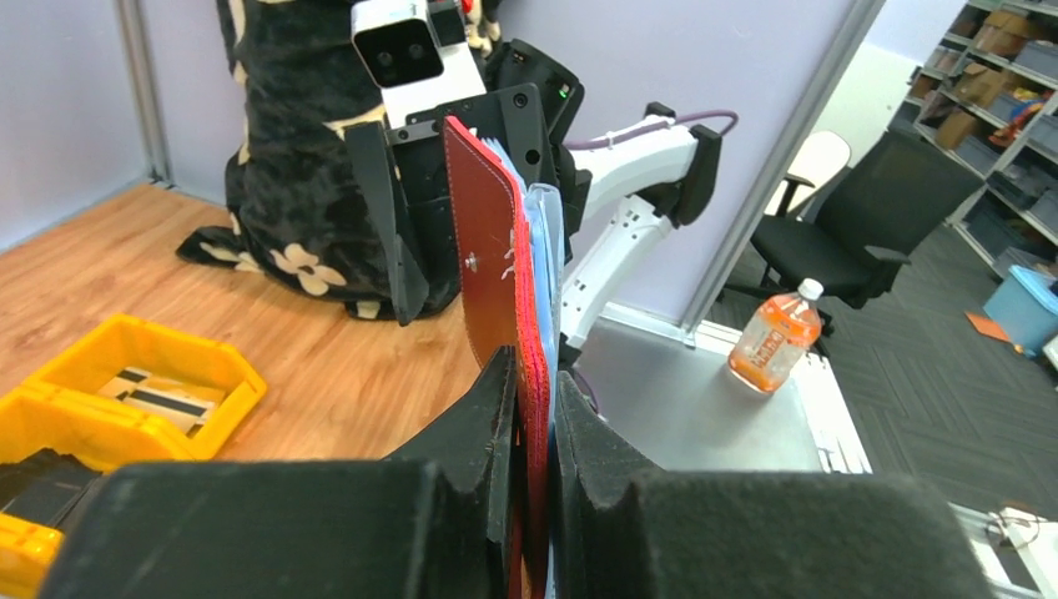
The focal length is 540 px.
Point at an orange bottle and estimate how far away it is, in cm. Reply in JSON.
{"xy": [780, 333], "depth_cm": 84.4}
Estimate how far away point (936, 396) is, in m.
2.579
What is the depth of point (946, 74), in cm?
535.9
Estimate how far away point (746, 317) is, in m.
2.624
